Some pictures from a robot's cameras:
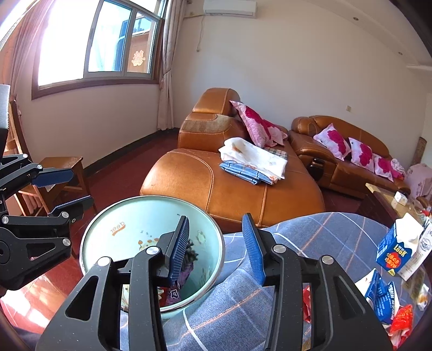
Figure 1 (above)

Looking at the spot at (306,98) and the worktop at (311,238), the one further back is the spot at (306,98).
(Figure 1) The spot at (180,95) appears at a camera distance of 2.449 metres.
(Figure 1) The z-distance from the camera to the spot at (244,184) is 0.828 metres.
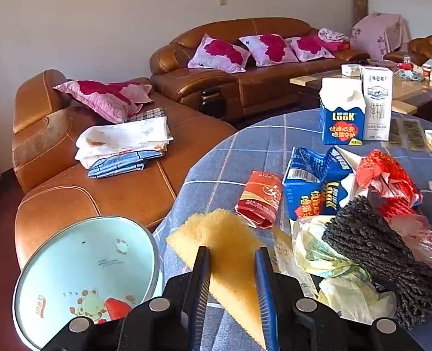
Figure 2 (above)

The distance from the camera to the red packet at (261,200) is 0.300 metres.
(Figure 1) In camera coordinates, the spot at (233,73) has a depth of 2.169 metres.
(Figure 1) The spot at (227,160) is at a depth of 0.919 metres.
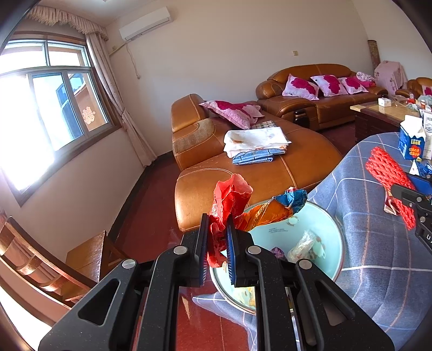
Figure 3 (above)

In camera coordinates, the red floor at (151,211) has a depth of 1.632 metres.
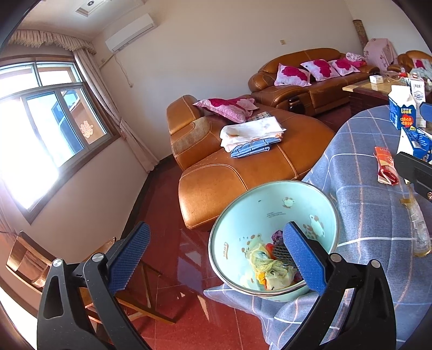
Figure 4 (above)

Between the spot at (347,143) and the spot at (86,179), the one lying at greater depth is the spot at (86,179).
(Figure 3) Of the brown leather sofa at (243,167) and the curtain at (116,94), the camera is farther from the curtain.
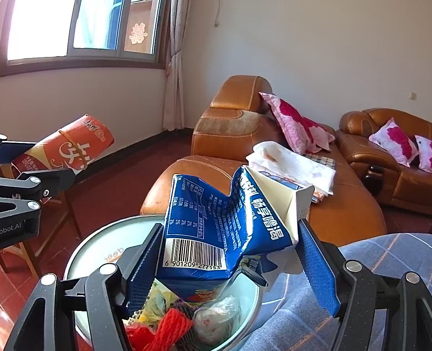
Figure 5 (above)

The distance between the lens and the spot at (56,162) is 0.148 metres.
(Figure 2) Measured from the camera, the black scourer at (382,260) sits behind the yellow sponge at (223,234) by 0.035 metres.
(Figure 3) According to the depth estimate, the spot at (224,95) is 2.367 metres from the camera.
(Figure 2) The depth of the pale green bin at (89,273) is 0.395 metres.
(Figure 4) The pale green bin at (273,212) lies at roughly 0.369 metres from the camera.
